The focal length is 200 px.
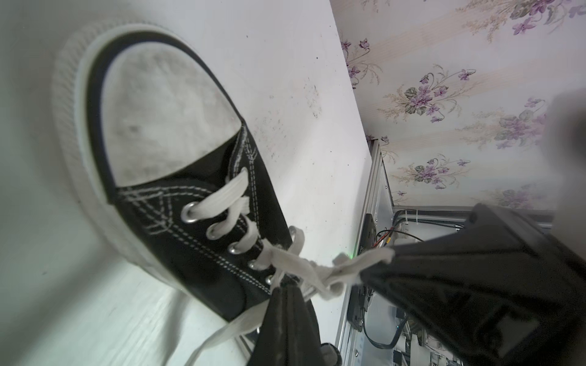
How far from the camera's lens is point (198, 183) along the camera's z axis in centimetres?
8.7

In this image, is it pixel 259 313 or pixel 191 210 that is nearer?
pixel 191 210

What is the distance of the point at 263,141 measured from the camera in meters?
0.183

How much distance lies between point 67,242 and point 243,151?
0.082m

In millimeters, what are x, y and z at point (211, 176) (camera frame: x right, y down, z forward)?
(-37, -2, 98)

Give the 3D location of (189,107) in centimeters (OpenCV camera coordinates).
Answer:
(-4.2, -2.9, 8.8)

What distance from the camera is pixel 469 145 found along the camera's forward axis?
49.5 centimetres

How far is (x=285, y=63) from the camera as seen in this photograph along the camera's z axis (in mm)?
214

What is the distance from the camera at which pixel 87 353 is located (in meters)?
0.087

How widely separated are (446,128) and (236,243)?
0.572 m

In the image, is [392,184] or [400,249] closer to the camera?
[400,249]

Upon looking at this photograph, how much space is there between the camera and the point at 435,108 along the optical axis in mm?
466

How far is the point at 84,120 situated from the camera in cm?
6.4

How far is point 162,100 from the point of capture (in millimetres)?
79

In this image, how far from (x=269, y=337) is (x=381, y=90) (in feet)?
1.737

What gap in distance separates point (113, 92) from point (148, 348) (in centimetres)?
11.5

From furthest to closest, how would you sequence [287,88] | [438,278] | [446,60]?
[446,60], [287,88], [438,278]

